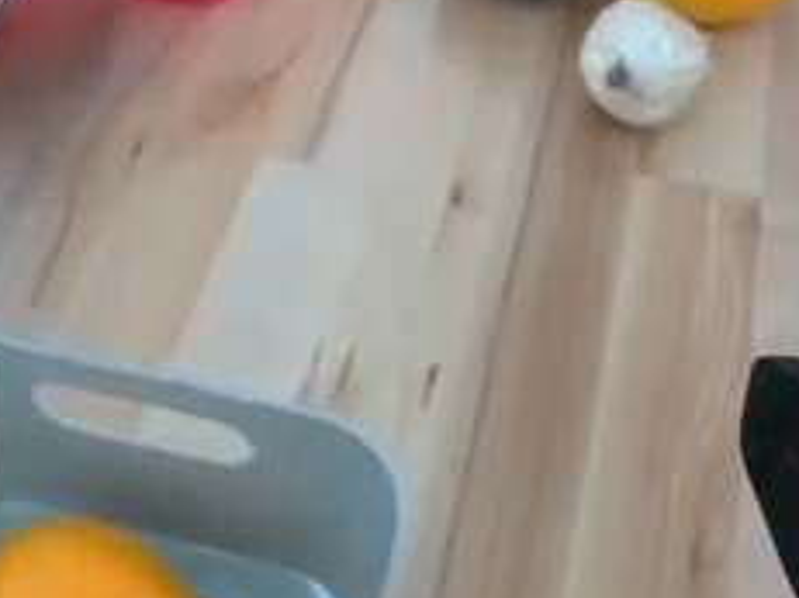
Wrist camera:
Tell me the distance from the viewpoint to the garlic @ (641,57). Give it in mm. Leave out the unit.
393
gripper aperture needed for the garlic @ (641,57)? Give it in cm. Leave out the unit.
4.2
